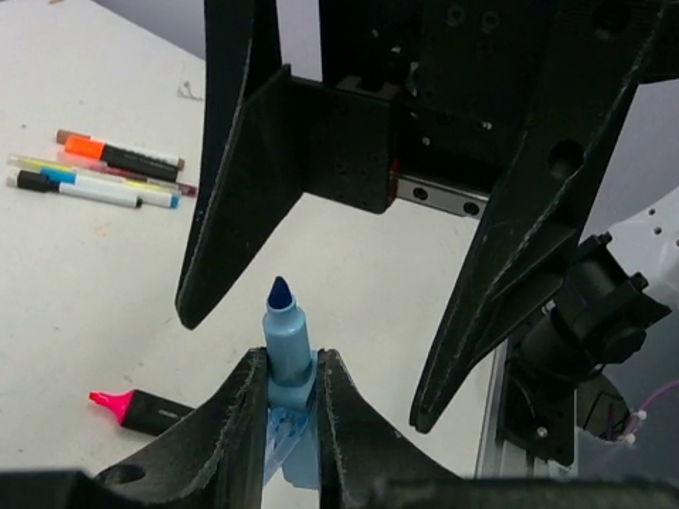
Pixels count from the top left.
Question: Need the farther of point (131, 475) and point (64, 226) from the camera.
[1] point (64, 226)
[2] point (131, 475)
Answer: 1

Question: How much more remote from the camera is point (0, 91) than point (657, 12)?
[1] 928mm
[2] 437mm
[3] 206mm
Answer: 2

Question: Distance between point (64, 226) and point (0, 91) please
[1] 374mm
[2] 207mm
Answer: 2

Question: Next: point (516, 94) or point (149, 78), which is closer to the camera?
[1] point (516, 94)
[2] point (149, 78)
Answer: 1

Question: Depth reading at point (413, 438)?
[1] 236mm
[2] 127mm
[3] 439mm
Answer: 3

